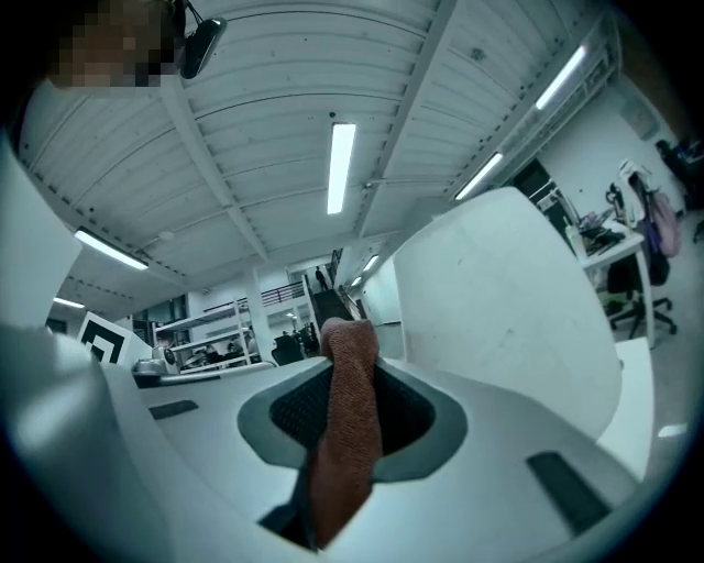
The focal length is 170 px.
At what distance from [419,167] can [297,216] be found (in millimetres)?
2158

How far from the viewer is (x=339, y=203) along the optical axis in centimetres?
201.6

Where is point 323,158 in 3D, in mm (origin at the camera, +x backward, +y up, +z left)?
(-1754, 1411, 354)

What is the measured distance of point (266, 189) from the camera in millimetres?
1866

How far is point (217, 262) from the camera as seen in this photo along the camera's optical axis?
2785 millimetres

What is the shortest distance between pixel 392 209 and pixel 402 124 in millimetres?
1889

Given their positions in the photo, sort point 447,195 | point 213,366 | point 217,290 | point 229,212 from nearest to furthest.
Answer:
point 229,212
point 213,366
point 447,195
point 217,290

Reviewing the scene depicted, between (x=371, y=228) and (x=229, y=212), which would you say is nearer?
(x=229, y=212)

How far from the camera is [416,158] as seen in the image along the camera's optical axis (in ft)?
6.933

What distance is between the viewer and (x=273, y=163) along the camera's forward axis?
156.2 centimetres

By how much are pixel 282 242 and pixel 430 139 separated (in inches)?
121.24

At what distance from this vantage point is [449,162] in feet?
7.573

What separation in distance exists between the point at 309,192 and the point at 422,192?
2.240m

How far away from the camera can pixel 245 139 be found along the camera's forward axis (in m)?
1.166

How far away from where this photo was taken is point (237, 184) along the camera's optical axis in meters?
1.588

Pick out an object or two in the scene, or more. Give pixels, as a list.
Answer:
- cloth (349, 433)
- shade (507, 297)

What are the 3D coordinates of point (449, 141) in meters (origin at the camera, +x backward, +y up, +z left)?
(-1.862, 2.000, -1.433)

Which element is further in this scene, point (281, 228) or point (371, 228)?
point (371, 228)
